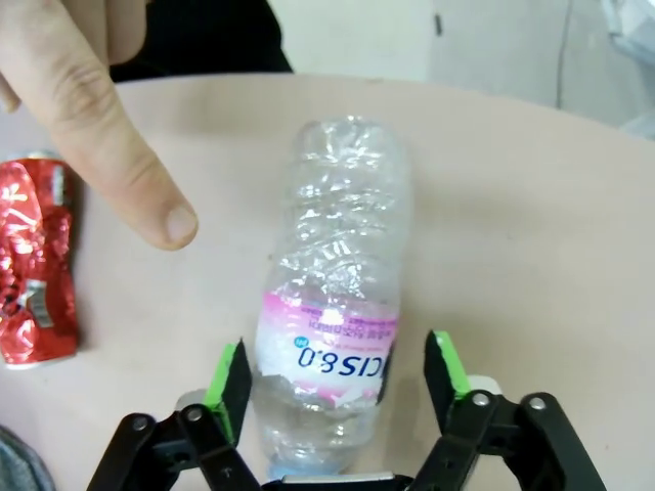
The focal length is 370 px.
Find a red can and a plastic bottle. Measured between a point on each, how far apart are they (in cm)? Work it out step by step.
Red can: pixel (36, 266), depth ~ 16.7 cm
Plastic bottle: pixel (333, 257), depth ~ 13.0 cm
Offset in the image plane ~ 16.6 cm
Depth offset = 16.7 - 13.0 = 3.7 cm
Distance = sqrt(offset in the image plane**2 + depth offset**2) = sqrt(16.6**2 + 3.7**2) = 17.0 cm
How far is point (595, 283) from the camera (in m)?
0.158
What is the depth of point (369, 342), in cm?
12.6
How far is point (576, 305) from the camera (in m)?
0.160
